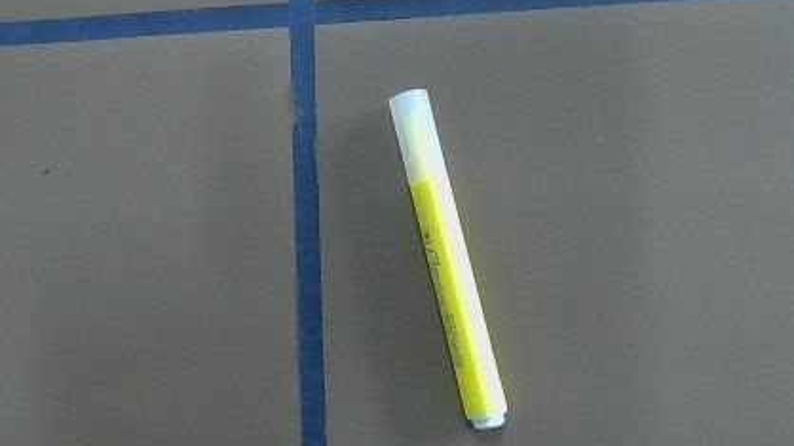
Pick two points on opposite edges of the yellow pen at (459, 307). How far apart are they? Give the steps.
Real size ≈ 13.3 cm
Endpoints: (406, 91), (490, 428)
Size in the image = √((490 - 406)² + (428 - 91)²) = 347 px
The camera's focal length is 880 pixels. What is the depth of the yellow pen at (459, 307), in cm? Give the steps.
Depth = focal length × real size / size in the image = 880 × 13.3 / 347 = 33.7 cm
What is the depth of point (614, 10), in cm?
34.7
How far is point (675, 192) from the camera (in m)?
0.34
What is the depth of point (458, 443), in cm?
34.4
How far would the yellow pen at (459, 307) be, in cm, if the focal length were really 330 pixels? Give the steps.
Depth = focal length × real size / size in the image = 330 × 13.3 / 347 = 12.6 cm
